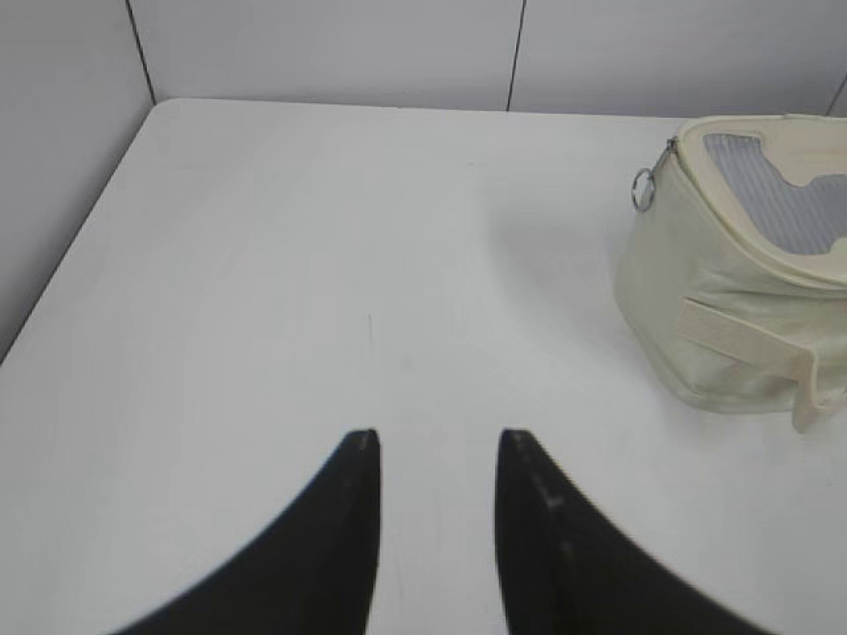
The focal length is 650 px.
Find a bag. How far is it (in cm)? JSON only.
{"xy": [731, 285], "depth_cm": 37.5}
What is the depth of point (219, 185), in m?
0.607
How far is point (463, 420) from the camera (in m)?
0.434
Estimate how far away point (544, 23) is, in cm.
70.1
